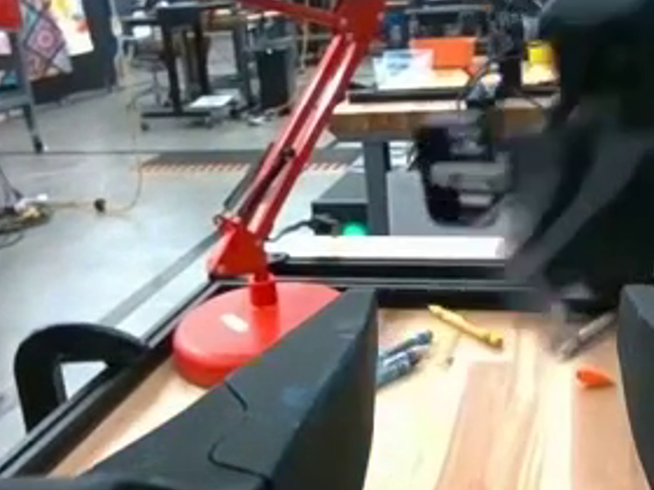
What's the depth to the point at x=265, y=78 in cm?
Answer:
621.1
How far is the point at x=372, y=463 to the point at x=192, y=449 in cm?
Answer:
43.0
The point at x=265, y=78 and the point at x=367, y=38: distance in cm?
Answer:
573.3
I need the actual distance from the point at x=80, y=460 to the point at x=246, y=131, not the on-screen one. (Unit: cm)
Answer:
539.9
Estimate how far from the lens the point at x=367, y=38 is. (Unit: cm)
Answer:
62.8
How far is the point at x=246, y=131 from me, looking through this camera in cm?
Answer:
580.8
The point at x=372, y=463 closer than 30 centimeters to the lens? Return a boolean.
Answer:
false
